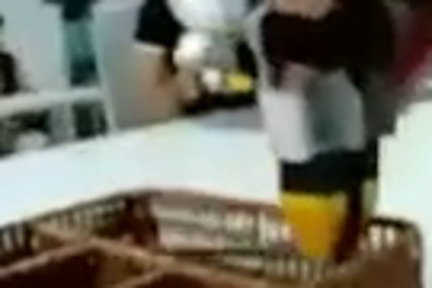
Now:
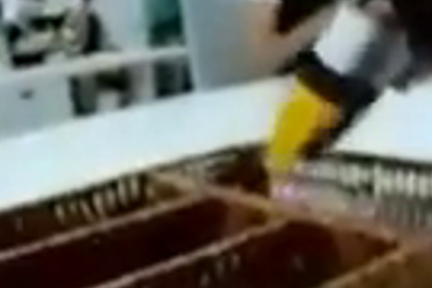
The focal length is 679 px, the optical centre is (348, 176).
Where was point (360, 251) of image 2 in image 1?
out of view
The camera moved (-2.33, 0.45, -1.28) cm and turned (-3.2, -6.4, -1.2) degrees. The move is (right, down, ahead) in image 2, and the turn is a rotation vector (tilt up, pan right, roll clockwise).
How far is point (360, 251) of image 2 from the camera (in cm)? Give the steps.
Same point in image 1: out of view, so can't triangulate
Depth by eye ≈ 30.5 cm
